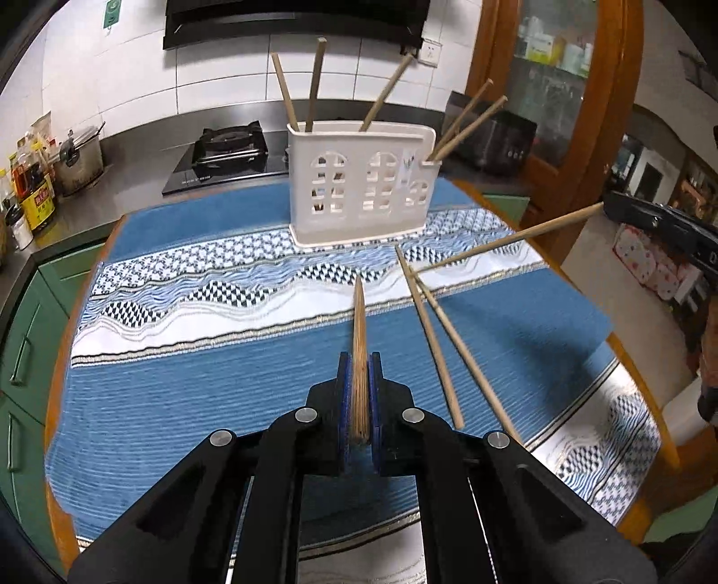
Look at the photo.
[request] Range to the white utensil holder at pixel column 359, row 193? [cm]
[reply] 30.8 centimeters.
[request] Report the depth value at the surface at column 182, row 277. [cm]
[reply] 27.4 centimeters.
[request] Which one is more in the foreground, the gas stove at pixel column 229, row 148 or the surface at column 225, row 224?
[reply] The surface at column 225, row 224.
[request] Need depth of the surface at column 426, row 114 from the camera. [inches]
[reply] 38.9 inches.
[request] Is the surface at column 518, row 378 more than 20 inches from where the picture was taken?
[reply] Nope.
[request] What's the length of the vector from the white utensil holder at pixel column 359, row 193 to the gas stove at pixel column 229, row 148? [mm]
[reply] 529 millimeters.
